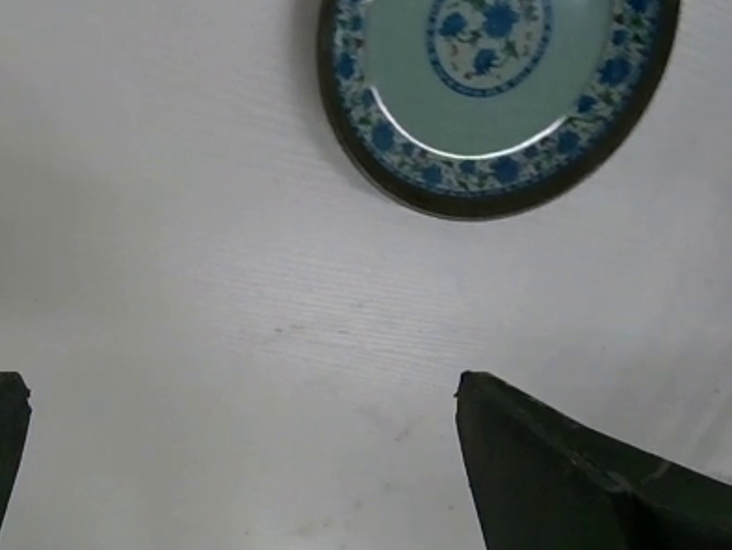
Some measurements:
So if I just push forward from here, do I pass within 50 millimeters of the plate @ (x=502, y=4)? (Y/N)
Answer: N.
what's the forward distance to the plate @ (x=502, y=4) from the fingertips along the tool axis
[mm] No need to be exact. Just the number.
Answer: 194
